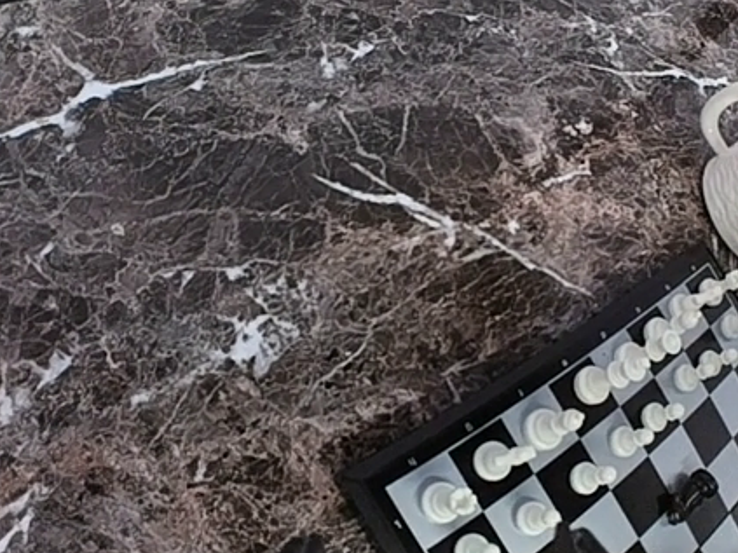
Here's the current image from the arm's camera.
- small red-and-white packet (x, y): Small red-and-white packet not found.
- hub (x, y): Hub not visible.
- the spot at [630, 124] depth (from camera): 0.397 meters.
